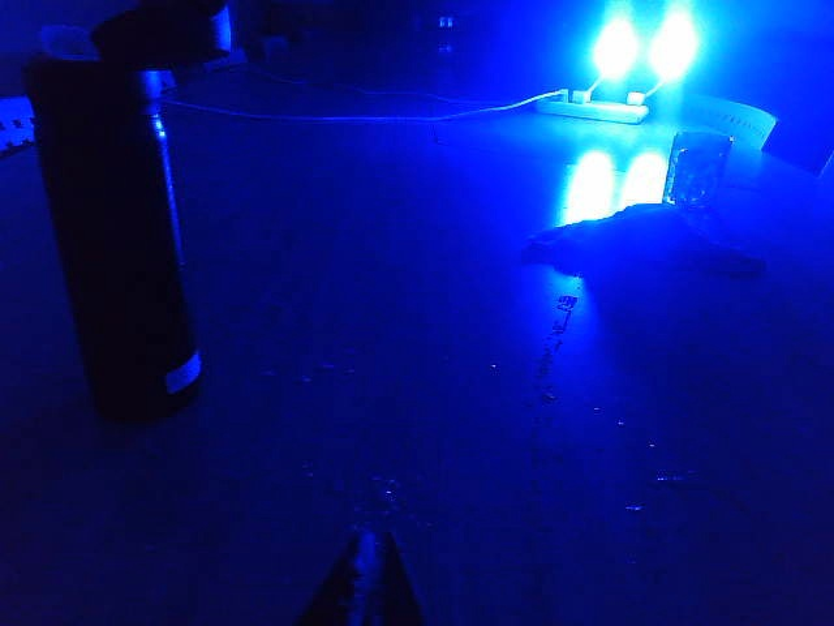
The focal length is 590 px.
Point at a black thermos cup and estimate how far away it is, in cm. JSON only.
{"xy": [99, 131], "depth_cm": 28.2}
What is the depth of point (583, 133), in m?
1.346
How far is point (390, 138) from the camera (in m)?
1.215
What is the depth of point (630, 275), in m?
0.614
